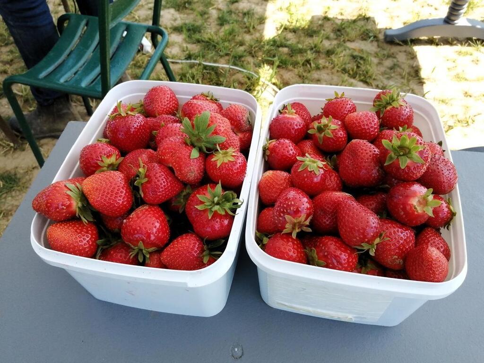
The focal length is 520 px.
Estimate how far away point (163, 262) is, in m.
0.41
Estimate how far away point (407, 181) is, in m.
0.42
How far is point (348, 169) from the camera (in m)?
0.45
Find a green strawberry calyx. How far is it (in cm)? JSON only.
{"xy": [219, 201], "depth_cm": 42.0}
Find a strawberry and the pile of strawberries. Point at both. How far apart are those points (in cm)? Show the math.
Strawberry: at (63, 201), depth ≈ 41.7 cm
Pile of strawberries: at (154, 184), depth ≈ 42.4 cm
Offset across the image ≈ 7.4 cm
Depth offset = 42.4 - 41.7 = 0.7 cm
Total distance = sqrt(offset across the image^2 + depth offset^2) = sqrt(7.4^2 + 0.7^2) = 7.4 cm
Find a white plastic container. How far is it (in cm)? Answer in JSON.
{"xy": [346, 284], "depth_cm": 38.1}
